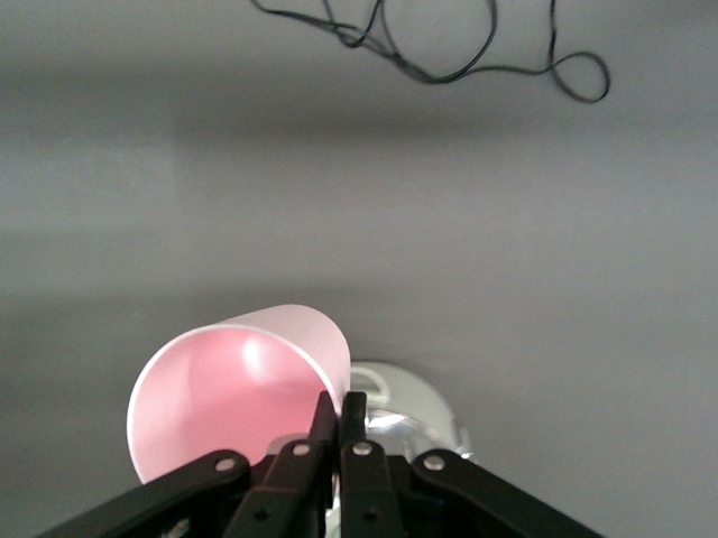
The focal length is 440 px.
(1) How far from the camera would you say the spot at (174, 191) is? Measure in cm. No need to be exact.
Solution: roughly 53 centimetres
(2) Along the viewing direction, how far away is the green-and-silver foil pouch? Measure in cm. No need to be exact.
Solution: no green-and-silver foil pouch visible
